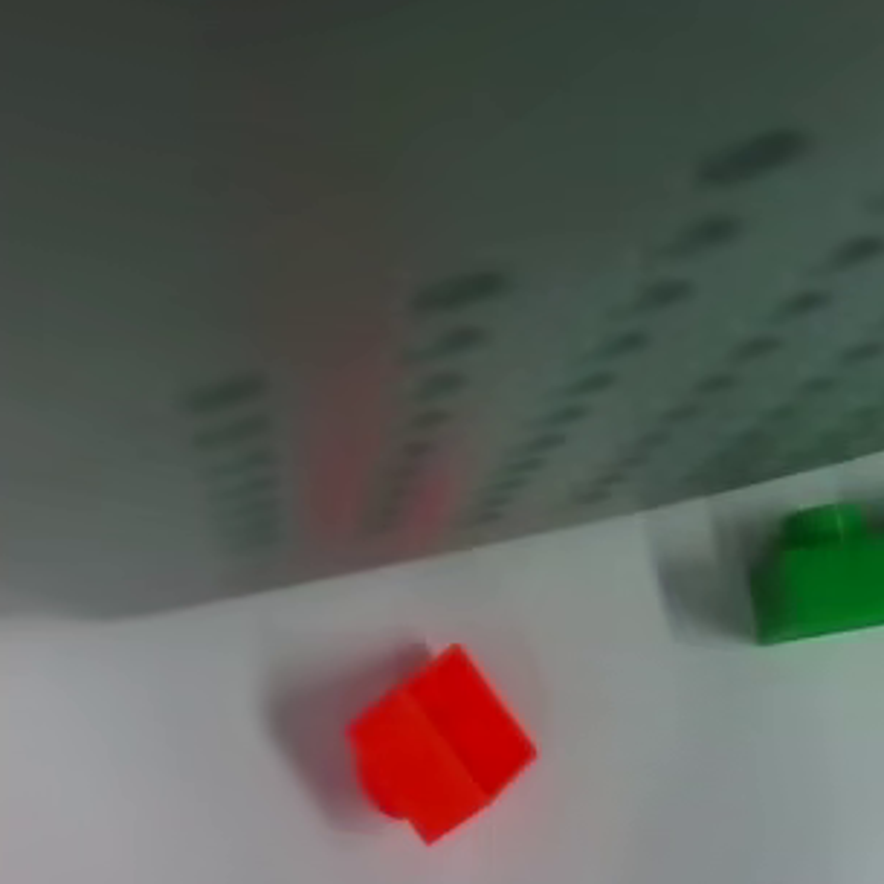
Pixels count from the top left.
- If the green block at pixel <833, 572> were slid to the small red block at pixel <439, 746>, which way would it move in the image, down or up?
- Down
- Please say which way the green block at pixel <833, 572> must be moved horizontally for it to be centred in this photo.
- Left
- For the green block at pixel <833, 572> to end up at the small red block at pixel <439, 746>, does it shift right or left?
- Left
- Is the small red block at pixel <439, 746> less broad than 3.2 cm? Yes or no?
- Yes
